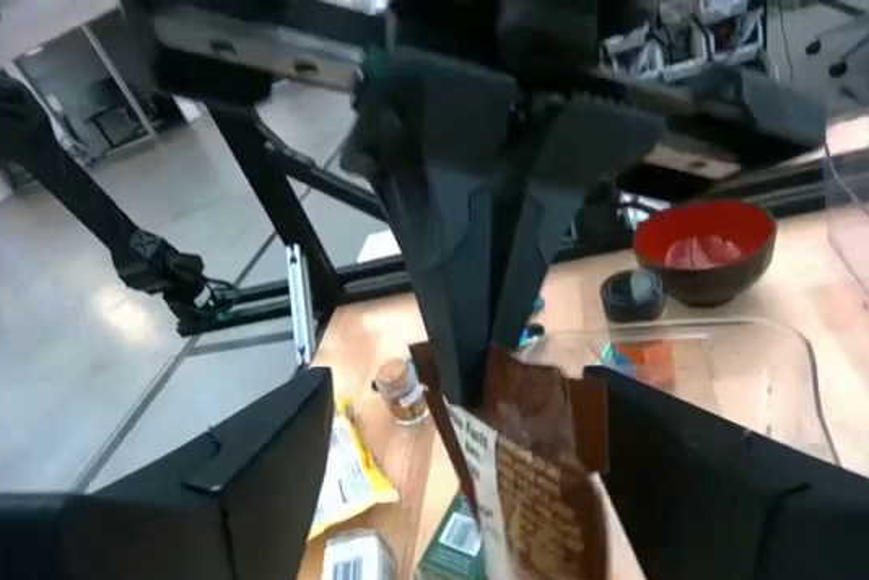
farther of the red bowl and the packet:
the red bowl
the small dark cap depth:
38 cm
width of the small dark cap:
4 cm
